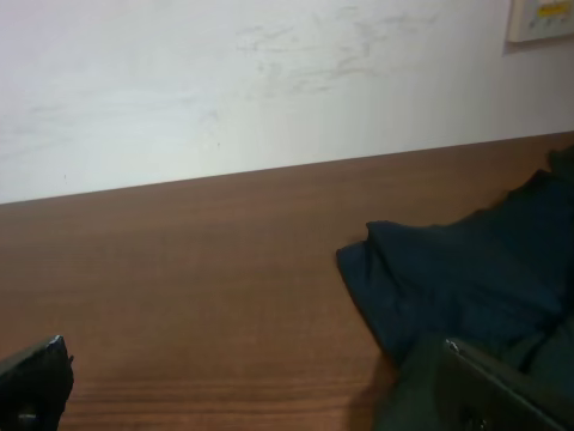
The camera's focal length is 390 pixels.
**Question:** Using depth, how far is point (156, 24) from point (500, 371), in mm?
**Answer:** About 569 millimeters

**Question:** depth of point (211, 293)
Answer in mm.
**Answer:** About 377 millimeters

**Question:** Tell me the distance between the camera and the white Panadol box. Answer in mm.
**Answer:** I don't see any white Panadol box in this image.

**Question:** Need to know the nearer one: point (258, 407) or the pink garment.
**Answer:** I can't tell, because I don't see any pink garment.

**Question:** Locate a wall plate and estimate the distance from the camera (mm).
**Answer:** (573, 18), 552 millimeters

